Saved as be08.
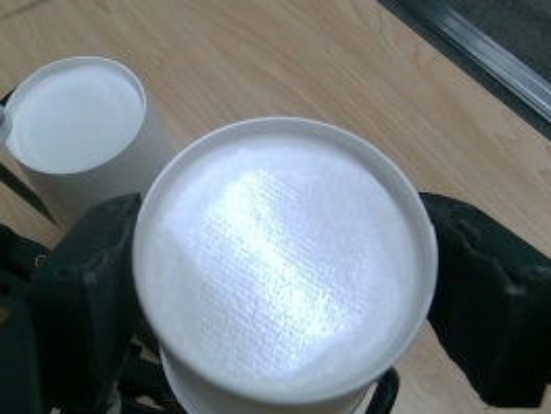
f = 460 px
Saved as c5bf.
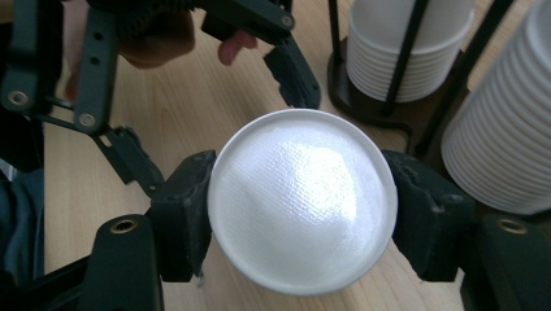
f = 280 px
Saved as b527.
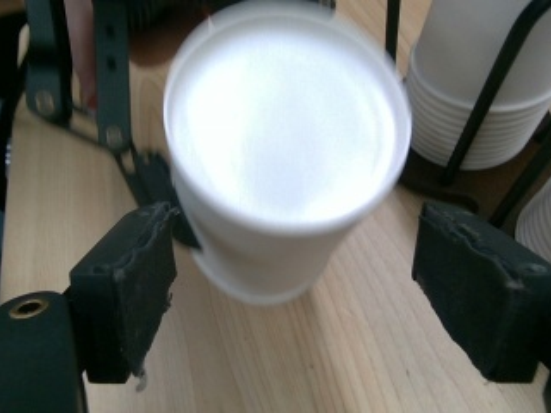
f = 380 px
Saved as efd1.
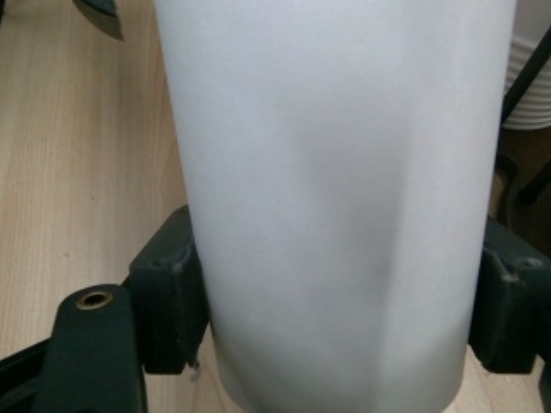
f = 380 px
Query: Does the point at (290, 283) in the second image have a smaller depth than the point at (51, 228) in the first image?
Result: yes
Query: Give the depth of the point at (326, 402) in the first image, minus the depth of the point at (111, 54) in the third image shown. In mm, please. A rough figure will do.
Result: -54 mm
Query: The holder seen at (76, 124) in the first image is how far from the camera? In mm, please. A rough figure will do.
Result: 166 mm
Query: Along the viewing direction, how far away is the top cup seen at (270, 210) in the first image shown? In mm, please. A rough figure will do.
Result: 84 mm
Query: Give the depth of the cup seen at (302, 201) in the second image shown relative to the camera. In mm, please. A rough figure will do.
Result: 80 mm
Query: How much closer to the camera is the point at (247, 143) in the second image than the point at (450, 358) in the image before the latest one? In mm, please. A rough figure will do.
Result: 100 mm
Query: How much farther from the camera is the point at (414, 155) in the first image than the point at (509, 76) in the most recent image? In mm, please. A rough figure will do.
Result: 169 mm
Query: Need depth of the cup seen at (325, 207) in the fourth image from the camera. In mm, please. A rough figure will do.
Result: 56 mm
